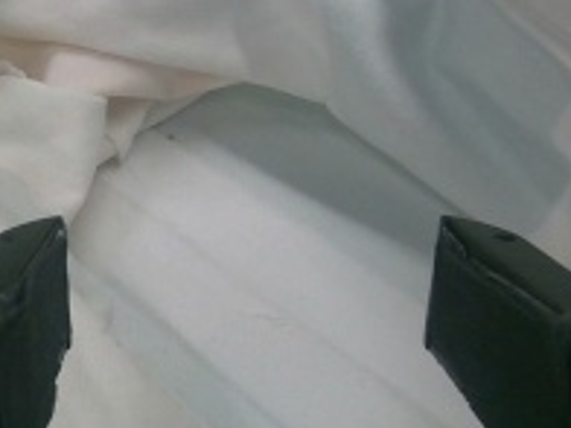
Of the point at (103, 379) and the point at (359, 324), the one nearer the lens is the point at (103, 379).
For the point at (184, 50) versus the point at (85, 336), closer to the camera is the point at (85, 336).
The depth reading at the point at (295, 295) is 23.3 centimeters.
